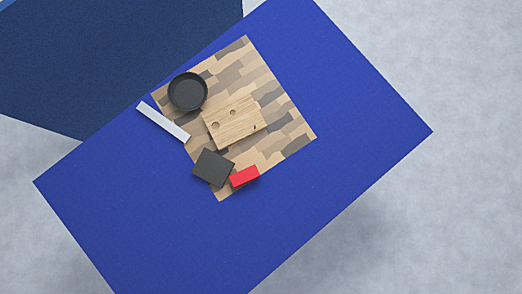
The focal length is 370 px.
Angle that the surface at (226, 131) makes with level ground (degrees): 0
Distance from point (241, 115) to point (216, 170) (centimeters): 16.1
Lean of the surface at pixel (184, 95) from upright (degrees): 90
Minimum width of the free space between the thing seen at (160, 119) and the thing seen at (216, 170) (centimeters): 5.0
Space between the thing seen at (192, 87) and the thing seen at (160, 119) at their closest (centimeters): 3.8
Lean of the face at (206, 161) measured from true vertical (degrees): 90
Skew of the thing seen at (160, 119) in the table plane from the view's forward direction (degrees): 56
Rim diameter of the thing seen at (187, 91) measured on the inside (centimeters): 10.4
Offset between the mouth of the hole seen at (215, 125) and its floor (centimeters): 1.1
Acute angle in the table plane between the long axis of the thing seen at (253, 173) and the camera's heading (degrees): 64
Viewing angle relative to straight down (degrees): 8
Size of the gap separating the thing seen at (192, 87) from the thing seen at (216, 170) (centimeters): 10.3
